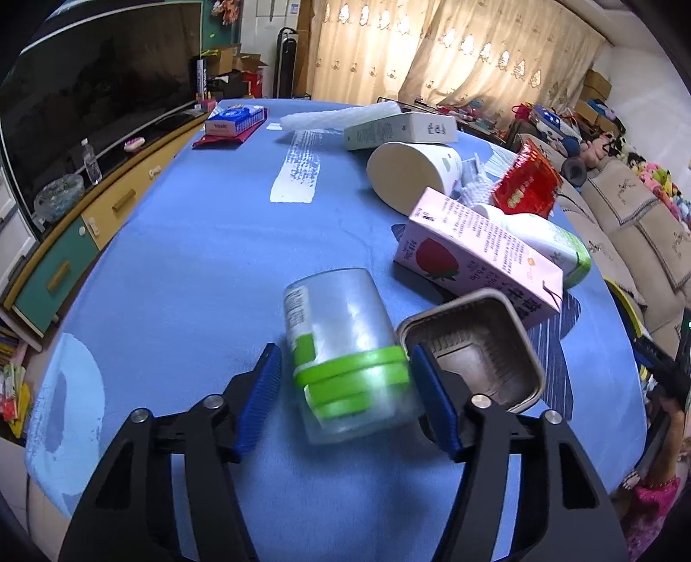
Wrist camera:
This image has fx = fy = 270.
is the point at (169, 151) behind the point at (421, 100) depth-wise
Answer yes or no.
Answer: no
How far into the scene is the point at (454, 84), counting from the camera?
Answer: Close to 194.5 cm.
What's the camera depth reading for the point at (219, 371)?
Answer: The camera is 12.9 cm from the point at (219, 371).
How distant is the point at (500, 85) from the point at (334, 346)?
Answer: approx 304.9 cm
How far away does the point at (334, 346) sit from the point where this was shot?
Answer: It's roughly 10.1 cm from the lens.
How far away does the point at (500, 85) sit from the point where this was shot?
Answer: Estimated at 173.4 cm.
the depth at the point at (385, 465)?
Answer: I'd say 11.2 cm.
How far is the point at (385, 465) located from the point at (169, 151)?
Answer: Just about 166.6 cm.
